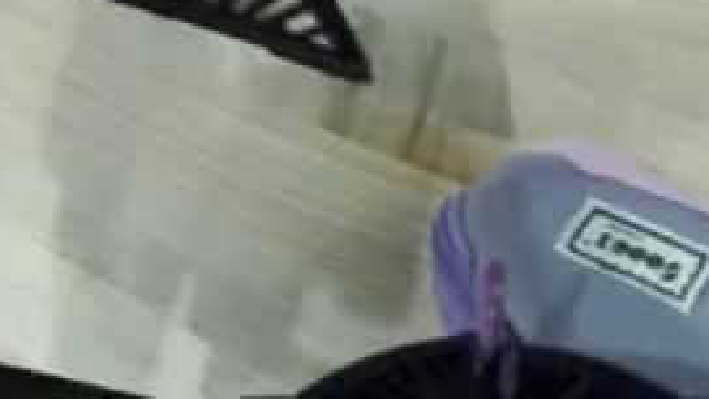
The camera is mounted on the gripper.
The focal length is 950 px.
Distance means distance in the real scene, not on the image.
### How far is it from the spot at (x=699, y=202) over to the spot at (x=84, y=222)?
About 253 mm.

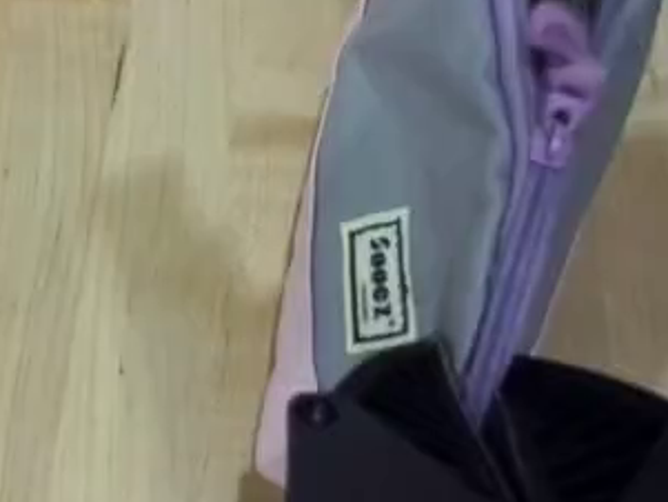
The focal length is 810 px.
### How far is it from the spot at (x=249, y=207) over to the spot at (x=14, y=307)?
About 89 mm.

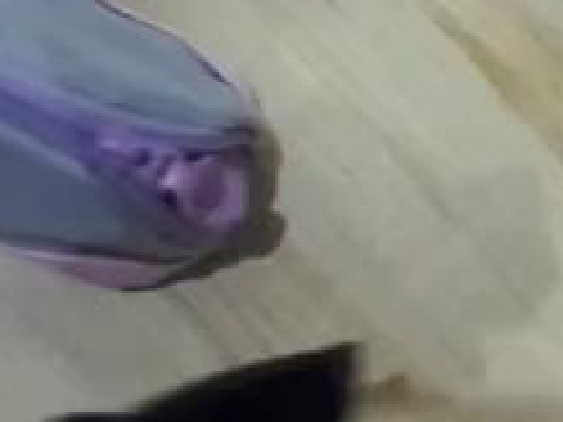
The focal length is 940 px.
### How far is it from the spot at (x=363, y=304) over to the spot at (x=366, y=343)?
About 14 mm.

